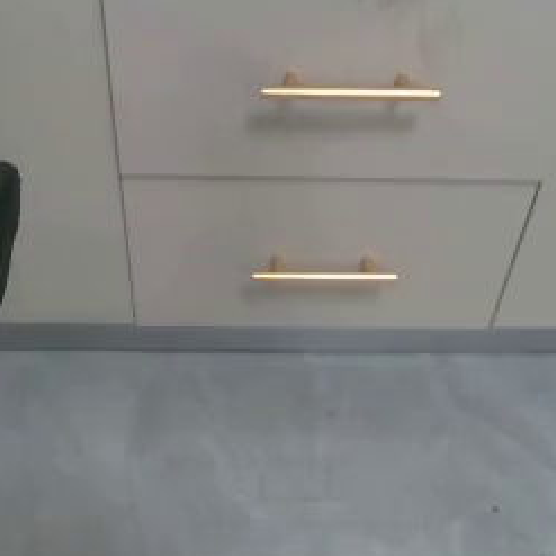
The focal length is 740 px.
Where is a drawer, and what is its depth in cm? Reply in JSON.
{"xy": [212, 226], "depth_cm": 78.4}
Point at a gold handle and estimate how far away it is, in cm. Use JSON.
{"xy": [278, 275], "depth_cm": 81.4}
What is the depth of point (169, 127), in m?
0.697
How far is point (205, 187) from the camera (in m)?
0.750
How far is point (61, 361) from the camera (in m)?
0.909
